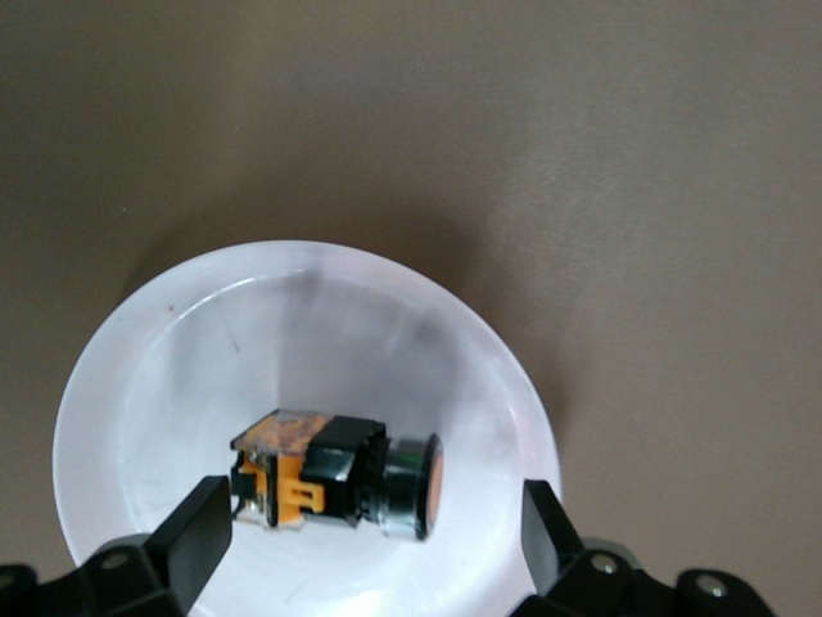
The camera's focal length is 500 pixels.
To get the tool pointing straight at the orange switch near (337,473), which way do I go and by how much? (in millimeters) Answer: Go 14 millimetres to the left and 9 millimetres up.
distance from camera to the orange switch near (337,473)? (in millimeters) Answer: The orange switch near (337,473) sits about 157 millimetres away.
